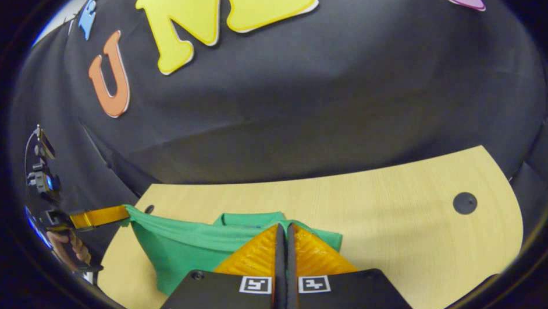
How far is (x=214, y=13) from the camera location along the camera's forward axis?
212 mm

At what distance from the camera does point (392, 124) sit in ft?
0.907

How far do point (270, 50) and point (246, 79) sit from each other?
0.071 meters

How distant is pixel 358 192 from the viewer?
0.340 metres

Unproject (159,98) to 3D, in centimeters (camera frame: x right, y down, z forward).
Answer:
(-27.8, -14.5, 36.8)

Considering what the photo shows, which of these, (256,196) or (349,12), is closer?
(349,12)

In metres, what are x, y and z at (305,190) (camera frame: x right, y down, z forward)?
(0.068, 0.090, 0.400)

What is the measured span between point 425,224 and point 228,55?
1.525 ft

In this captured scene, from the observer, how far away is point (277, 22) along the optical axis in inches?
8.22

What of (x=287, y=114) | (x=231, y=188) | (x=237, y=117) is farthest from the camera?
(x=231, y=188)

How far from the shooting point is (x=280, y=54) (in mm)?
245

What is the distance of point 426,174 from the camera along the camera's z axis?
0.955 feet

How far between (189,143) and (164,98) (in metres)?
0.143

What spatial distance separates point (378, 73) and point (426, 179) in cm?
25.5

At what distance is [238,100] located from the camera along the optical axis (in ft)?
1.055

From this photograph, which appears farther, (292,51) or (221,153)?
(221,153)

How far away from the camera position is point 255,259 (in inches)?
3.47
